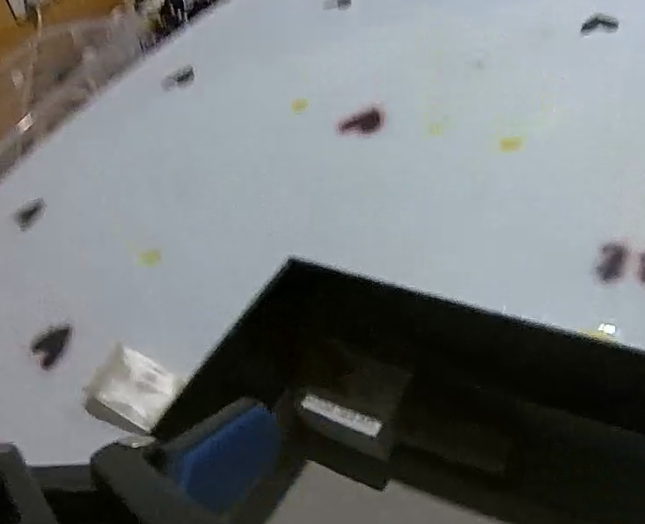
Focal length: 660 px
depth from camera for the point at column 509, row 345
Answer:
199 mm
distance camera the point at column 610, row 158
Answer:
329 mm
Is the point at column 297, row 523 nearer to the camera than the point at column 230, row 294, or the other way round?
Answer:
the point at column 297, row 523
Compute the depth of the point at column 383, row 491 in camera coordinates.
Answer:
234 mm
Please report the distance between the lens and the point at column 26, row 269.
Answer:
421 mm
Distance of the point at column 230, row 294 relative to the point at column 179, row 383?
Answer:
59 mm
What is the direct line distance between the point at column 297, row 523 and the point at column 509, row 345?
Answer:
106 mm
